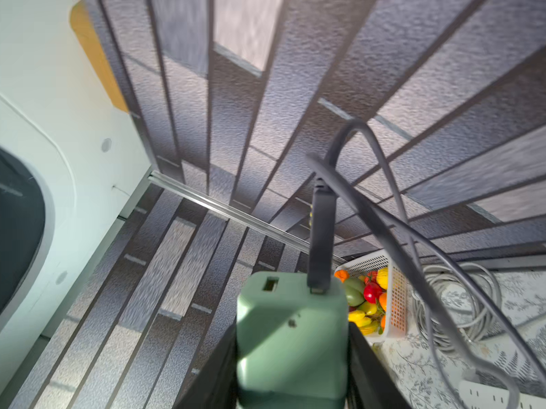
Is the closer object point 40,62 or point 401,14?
point 401,14

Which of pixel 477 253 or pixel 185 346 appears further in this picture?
pixel 185 346

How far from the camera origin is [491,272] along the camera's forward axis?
506mm

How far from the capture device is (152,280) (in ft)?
2.701

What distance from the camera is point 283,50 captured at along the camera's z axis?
0.326 m

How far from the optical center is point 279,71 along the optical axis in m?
0.355

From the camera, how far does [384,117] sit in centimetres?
34.6

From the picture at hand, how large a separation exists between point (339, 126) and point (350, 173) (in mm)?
125

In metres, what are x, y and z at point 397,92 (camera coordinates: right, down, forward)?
(0.172, -0.145, 0.307)

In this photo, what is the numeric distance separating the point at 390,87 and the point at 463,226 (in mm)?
375

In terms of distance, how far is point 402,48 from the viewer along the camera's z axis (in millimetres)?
261

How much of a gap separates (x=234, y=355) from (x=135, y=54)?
529 millimetres

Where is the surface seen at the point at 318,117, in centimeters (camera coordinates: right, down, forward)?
(8.1, -14.3, 39.9)

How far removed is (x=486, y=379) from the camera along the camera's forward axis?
436 millimetres

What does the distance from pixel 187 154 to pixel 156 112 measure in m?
0.145

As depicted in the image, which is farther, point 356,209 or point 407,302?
point 407,302

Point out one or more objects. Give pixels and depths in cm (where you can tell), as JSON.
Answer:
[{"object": "green charger", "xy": [291, 336], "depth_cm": 7.8}, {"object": "grey cable", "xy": [320, 240]}]

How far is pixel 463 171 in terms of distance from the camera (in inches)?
14.41
